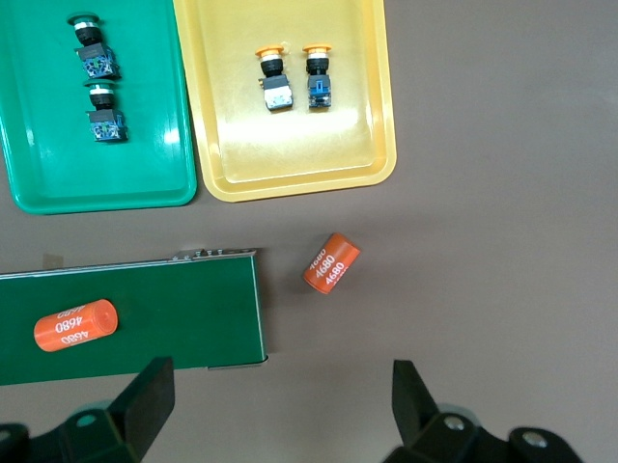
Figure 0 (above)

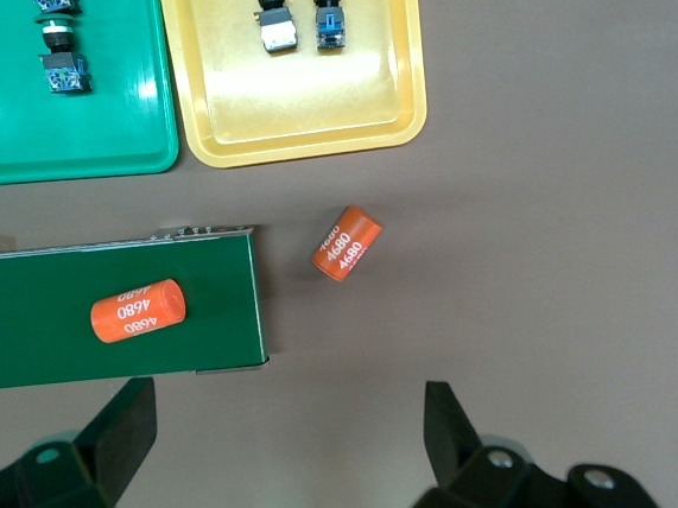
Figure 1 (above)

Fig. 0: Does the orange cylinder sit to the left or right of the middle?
left
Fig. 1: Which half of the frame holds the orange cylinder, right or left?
left
